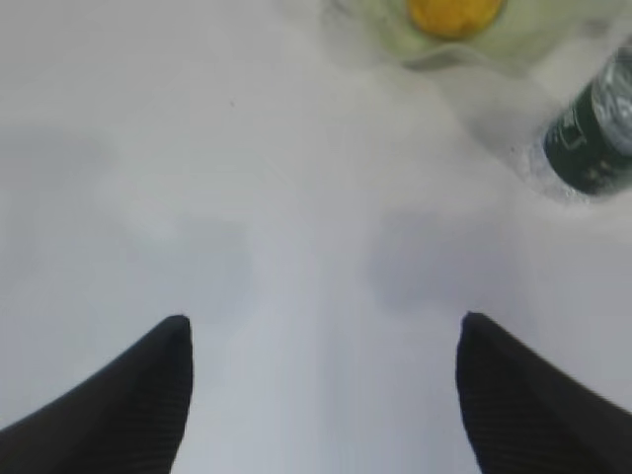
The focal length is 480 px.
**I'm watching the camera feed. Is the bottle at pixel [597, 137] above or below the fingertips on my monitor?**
above

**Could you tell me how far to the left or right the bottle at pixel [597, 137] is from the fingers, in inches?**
5.4 in right

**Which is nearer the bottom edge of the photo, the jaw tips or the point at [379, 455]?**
the point at [379, 455]

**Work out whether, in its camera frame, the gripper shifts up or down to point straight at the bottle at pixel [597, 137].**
up

